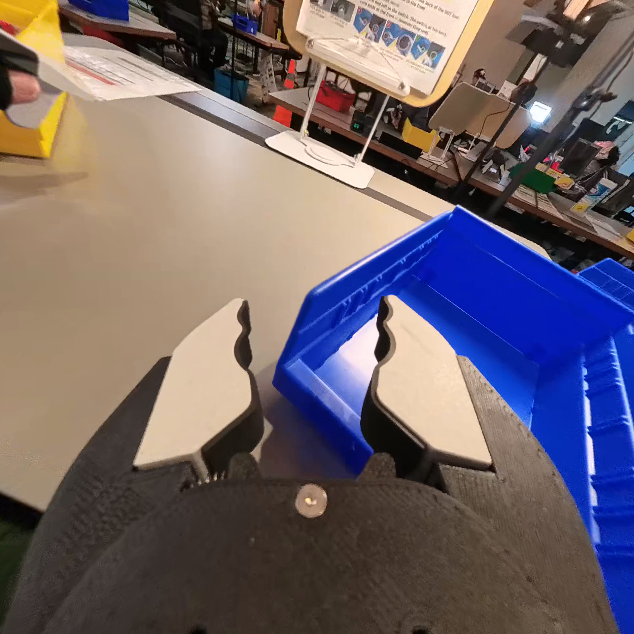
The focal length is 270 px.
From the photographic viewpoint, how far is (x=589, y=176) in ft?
8.562

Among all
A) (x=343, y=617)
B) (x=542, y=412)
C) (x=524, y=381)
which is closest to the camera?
(x=343, y=617)

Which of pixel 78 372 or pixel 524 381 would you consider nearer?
pixel 78 372

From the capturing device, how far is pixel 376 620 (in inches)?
1.47

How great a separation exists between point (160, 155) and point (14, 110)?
18.3cm

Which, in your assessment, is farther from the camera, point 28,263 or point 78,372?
point 28,263

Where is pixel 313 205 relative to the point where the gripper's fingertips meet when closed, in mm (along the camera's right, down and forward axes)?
(-4, -172, 287)

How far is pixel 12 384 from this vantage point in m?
0.160

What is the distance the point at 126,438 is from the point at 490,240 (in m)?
0.367

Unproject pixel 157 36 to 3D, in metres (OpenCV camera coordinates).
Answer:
(-1.133, -1.997, 1.891)

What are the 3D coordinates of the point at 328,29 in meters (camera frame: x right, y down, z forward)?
(0.021, -0.530, 0.490)

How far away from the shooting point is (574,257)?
190.0cm

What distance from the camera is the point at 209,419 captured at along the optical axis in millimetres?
69

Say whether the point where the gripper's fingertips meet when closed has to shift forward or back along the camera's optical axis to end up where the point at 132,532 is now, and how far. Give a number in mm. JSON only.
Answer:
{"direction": "back", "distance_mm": 98}

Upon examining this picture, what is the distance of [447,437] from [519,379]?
31.4 cm

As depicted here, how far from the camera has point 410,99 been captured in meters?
0.510

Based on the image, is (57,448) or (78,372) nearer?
(57,448)

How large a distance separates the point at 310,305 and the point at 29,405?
0.175 metres

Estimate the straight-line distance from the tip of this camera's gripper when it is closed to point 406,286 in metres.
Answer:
0.244

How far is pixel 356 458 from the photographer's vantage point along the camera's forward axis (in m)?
0.163

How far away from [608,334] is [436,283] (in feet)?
0.585

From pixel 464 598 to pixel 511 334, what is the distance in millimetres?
372

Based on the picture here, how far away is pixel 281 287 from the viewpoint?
28.6 cm

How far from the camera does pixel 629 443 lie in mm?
175

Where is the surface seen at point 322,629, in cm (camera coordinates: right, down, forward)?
(0.1, 4.3, 3.7)

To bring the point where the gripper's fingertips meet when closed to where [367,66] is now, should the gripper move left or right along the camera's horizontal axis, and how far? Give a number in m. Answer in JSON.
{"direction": "right", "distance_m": 0.093}

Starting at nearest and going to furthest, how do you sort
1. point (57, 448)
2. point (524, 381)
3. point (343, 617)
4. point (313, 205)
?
point (343, 617)
point (57, 448)
point (524, 381)
point (313, 205)
